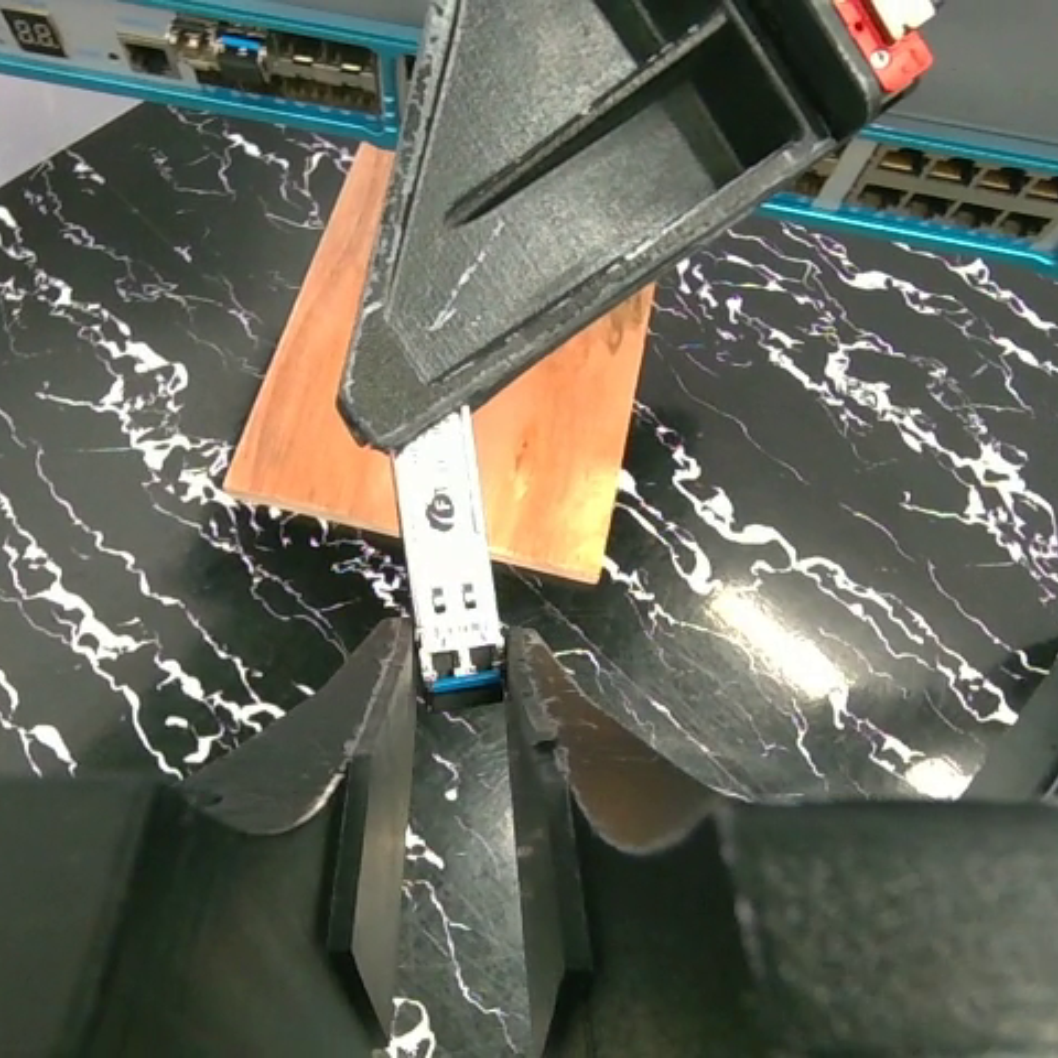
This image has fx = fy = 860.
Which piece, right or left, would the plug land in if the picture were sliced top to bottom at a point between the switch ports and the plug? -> Left.
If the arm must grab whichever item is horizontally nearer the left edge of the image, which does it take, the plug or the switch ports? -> The plug.
